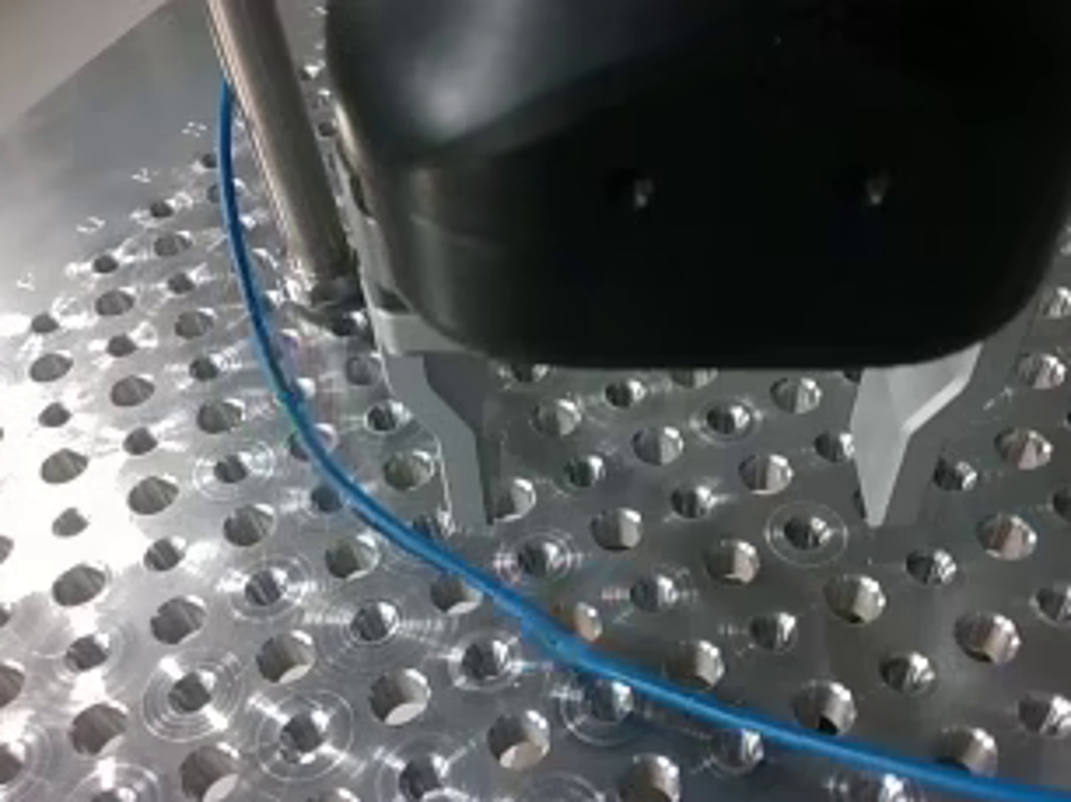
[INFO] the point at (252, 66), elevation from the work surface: 5.2 centimetres
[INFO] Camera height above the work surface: 14.6 centimetres
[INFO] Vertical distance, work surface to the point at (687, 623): 0.0 centimetres
